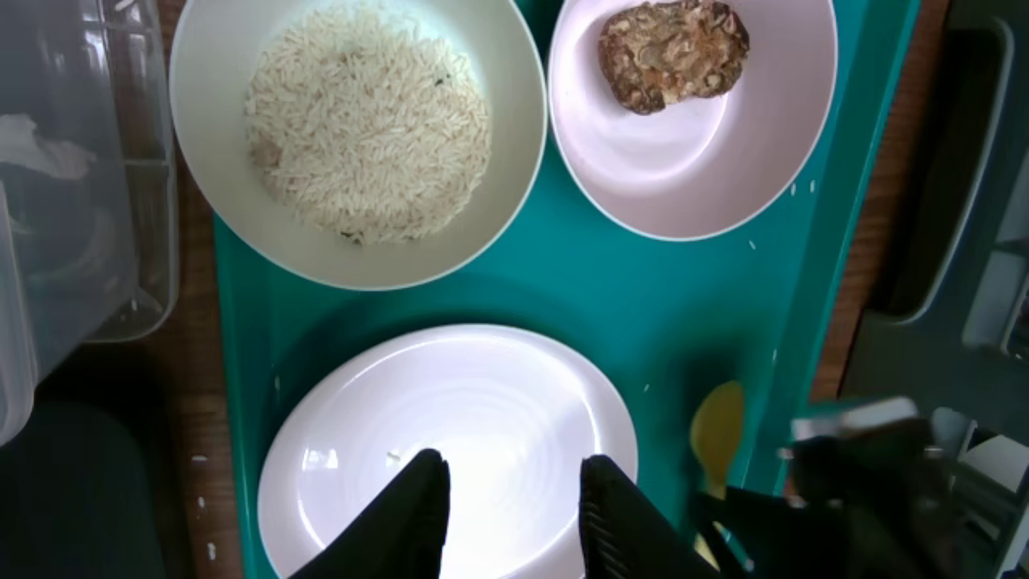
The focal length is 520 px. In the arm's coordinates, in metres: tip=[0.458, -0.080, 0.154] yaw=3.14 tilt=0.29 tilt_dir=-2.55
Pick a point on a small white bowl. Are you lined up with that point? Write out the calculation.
Small white bowl: pixel (680, 169)
Going straight down, the gripper lands at: (431, 270)
Error right in the image ≈ 0.117 m
Error up in the image ≈ 0.044 m
Image right, in the arm's axes = (cos(yaw), sin(yaw)) = (cos(3.14), sin(3.14)) = (-1.000, 0.002)
Image up, in the arm's axes = (-sin(yaw), cos(yaw)) = (-0.002, -1.000)
Move = error right × image right + error up × image up = 0.117 × (-1.000, 0.002) + 0.044 × (-0.002, -1.000) = (-0.117, -0.044) m
New position = tip + move = (0.458, -0.080) + (-0.117, -0.044) = (0.341, -0.124) m
Length of the move = √((-0.117)² + (-0.044)²) = 0.125 m
Lined up (within 0.02 m)? 0.125 ≥ 0.02, so no
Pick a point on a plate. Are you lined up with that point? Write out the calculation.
Plate: pixel (484, 393)
Going straight down, the gripper lands at: (431, 270)
Error right in the image ≈ 0.023 m
Error up in the image ≈ -0.064 m
Image right, in the arm's axes = (cos(yaw), sin(yaw)) = (cos(3.14), sin(3.14)) = (-1.000, 0.002)
Image up, in the arm's axes = (-sin(yaw), cos(yaw)) = (-0.002, -1.000)
Move = error right × image right + error up × image up = 0.023 × (-1.000, 0.002) + (-0.064) × (-0.002, -1.000) = (-0.023, 0.064) m
New position = tip + move = (0.458, -0.080) + (-0.023, 0.064) = (0.435, -0.016) m
Length of the move = √((-0.023)² + 0.064²) = 0.068 m
Lined up (within 0.02 m)? 0.068 ≥ 0.02, so no
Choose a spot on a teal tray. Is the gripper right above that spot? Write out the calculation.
Teal tray: pixel (695, 314)
Going straight down, the gripper lands at: (431, 270)
Error right in the image ≈ 0.139 m
Error up in the image ≈ -0.032 m
Image right, in the arm's axes = (cos(yaw), sin(yaw)) = (cos(3.14), sin(3.14)) = (-1.000, 0.002)
Image up, in the arm's axes = (-sin(yaw), cos(yaw)) = (-0.002, -1.000)
Move = error right × image right + error up × image up = 0.139 × (-1.000, 0.002) + (-0.032) × (-0.002, -1.000) = (-0.139, 0.032) m
New position = tip + move = (0.458, -0.080) + (-0.139, 0.032) = (0.319, -0.048) m
Length of the move = √((-0.139)² + 0.032²) = 0.143 m
Lined up (within 0.02 m)? 0.143 ≥ 0.02, so no
